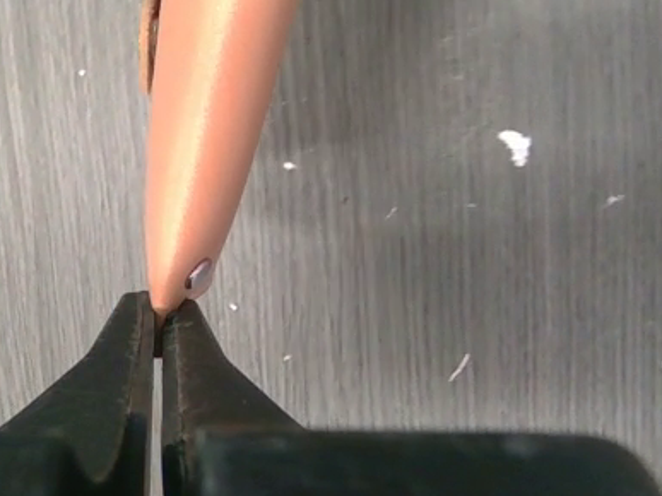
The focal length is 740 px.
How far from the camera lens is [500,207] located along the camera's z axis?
215 millimetres

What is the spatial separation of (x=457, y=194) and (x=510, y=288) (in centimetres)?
3.0

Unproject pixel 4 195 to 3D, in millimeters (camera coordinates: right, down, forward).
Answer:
(-118, -19, 252)

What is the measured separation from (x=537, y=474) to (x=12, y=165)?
24.9cm

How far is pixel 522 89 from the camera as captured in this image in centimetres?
20.9

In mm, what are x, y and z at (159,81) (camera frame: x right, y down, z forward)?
(-29, -29, 124)

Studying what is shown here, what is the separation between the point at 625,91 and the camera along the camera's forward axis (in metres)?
0.204

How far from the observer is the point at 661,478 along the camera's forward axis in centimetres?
22.0

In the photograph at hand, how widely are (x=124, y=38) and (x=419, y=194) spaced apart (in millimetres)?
105

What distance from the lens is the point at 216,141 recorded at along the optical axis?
0.396 feet

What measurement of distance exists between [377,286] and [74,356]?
0.113m

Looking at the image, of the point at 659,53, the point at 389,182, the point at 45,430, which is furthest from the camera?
the point at 389,182

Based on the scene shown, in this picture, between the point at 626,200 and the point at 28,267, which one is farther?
the point at 28,267

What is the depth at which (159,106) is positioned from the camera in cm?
12.4

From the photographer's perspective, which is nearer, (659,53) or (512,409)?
(659,53)

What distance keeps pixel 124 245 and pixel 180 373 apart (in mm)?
155

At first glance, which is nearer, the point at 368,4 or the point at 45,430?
the point at 45,430

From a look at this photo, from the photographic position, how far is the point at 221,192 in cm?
12.5

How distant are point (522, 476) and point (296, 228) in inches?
7.70

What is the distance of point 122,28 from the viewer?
230 millimetres

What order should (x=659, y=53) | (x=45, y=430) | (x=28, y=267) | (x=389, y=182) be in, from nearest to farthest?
(x=45, y=430) → (x=659, y=53) → (x=389, y=182) → (x=28, y=267)

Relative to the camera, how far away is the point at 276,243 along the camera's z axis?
0.232 metres

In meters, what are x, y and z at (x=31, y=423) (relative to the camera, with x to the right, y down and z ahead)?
(-0.033, 0.020, 0.079)
